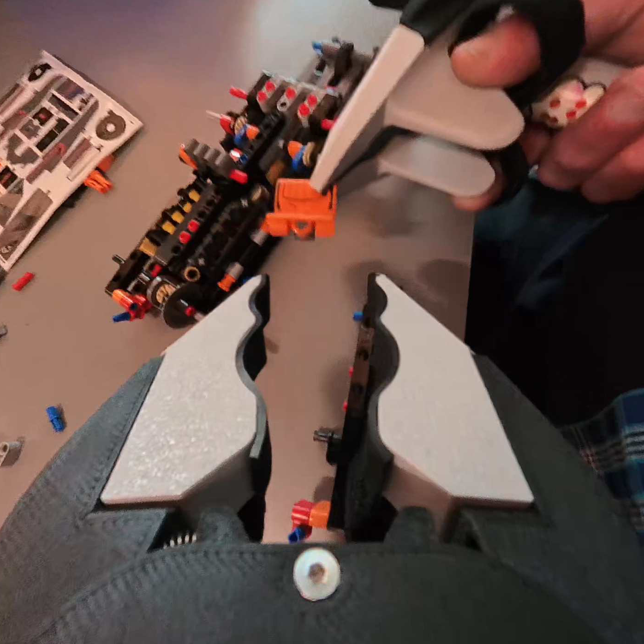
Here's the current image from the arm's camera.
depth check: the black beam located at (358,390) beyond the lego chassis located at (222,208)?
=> nope
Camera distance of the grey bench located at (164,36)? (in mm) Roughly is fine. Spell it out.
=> three hundred eleven millimetres
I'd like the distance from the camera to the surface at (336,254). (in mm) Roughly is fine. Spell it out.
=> two hundred nineteen millimetres
